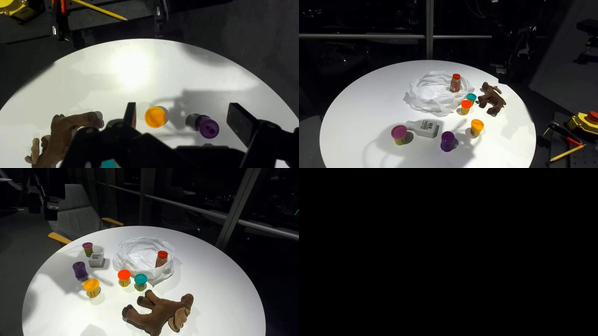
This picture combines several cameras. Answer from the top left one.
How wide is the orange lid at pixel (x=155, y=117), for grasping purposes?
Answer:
about 4.8 cm
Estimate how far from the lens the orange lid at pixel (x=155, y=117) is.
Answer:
about 40.1 cm
